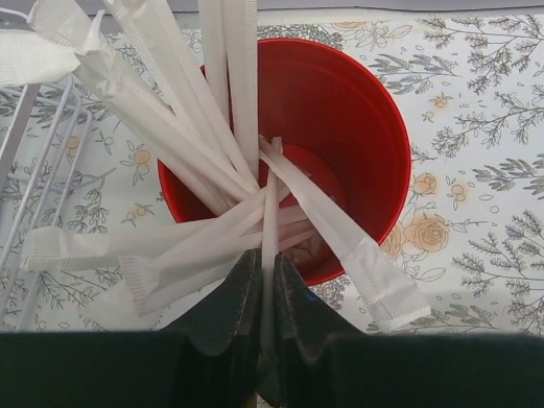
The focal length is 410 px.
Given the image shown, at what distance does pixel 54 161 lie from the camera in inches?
12.73

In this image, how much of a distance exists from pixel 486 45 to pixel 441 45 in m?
0.04

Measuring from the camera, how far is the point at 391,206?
6.97 inches

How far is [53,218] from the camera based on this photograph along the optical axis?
0.32 meters

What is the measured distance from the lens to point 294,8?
0.36 metres

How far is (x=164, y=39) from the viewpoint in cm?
13.3

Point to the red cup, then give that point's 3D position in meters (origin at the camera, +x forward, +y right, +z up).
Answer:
(343, 137), at (0.241, 0.042, 0.039)

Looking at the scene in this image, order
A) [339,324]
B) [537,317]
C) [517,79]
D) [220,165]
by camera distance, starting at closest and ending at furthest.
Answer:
[339,324] < [220,165] < [537,317] < [517,79]

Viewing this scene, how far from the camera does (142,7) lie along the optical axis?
12.2 centimetres

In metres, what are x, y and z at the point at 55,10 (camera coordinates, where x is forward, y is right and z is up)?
(0.118, -0.062, 0.055)

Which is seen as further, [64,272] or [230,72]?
[64,272]

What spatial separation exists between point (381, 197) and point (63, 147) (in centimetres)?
25.4

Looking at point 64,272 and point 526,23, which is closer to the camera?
point 64,272

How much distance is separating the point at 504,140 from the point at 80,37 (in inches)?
12.57

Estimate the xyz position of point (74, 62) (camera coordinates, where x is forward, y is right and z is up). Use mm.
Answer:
(117, -57, 41)

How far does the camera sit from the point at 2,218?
31.5 cm

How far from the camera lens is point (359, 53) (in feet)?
1.11

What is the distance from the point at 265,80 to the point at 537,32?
0.27 meters
